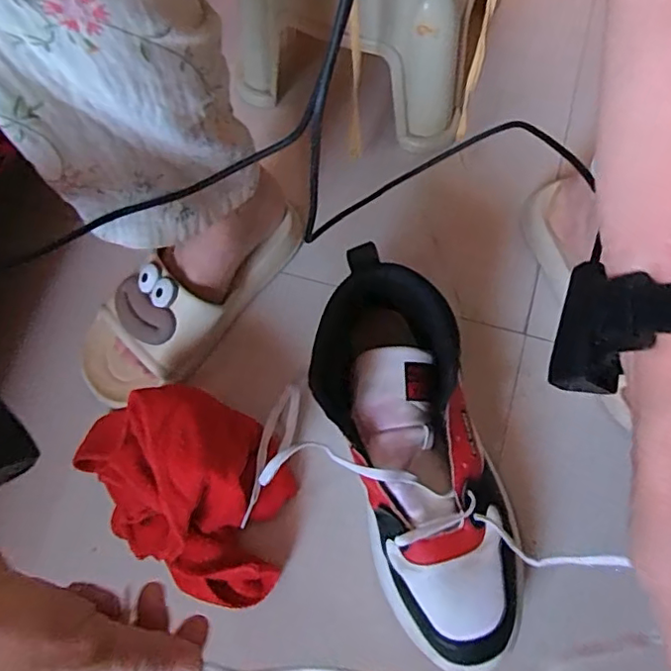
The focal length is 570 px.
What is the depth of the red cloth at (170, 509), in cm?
46.5
